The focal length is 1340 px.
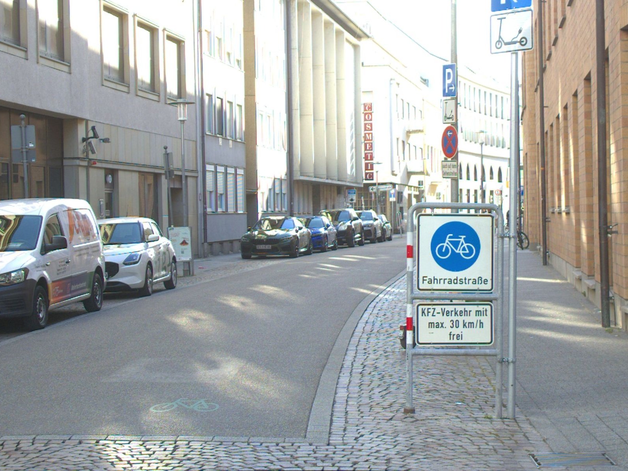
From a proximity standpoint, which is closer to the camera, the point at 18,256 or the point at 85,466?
the point at 85,466

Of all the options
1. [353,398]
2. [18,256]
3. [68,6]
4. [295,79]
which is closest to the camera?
[353,398]

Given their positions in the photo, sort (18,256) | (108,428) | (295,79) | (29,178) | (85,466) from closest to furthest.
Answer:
(85,466) < (108,428) < (18,256) < (29,178) < (295,79)

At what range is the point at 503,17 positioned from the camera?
10.4m

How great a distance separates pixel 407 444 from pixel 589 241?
16085mm

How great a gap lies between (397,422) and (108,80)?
25686 millimetres

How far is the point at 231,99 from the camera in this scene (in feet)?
158

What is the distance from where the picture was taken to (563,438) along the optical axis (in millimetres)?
9619

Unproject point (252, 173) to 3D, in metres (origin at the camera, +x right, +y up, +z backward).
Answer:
(-2.33, 2.35, -51.12)

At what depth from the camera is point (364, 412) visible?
10546 mm

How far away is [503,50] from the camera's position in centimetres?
1030

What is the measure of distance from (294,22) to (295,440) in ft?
171

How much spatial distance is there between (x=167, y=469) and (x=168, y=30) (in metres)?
33.2

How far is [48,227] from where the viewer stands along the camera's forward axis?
19720mm

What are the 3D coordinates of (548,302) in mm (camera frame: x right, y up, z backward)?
(3787, -1068, -21757)

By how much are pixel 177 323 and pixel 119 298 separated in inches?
253

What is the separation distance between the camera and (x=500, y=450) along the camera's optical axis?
357 inches

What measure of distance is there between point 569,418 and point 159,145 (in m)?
29.4

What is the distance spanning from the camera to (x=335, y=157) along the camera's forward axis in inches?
2703

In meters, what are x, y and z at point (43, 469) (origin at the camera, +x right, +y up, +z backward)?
(-1.66, -1.42, -8.22)

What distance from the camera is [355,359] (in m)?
14.1

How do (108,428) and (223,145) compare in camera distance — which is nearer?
(108,428)

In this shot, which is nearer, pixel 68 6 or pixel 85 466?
pixel 85 466
